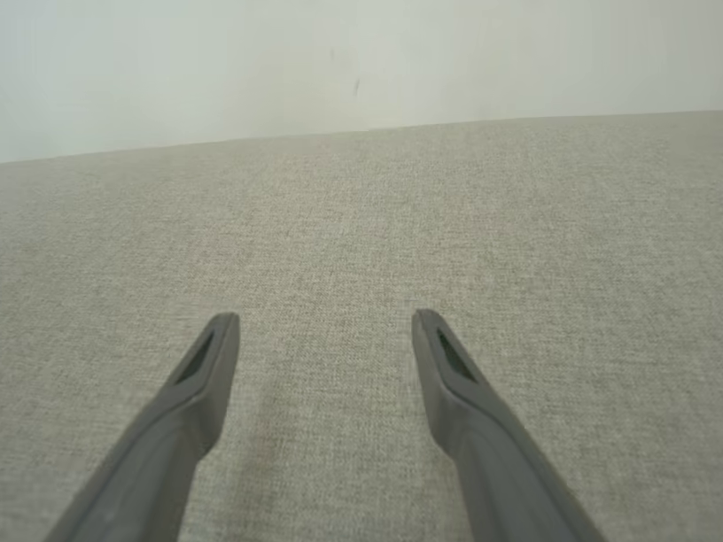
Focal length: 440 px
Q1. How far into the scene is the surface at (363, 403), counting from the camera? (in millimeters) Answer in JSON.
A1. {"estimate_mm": 126}

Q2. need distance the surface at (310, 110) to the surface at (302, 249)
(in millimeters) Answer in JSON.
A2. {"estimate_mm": 363}

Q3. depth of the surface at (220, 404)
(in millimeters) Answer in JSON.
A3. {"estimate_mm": 87}

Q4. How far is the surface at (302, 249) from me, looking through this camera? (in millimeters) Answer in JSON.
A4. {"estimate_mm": 192}

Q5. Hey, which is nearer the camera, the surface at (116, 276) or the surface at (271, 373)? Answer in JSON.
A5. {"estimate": "surface at (271, 373)"}

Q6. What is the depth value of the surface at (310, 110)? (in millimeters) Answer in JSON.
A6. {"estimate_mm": 509}

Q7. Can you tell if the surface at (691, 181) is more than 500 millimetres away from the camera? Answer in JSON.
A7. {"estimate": false}

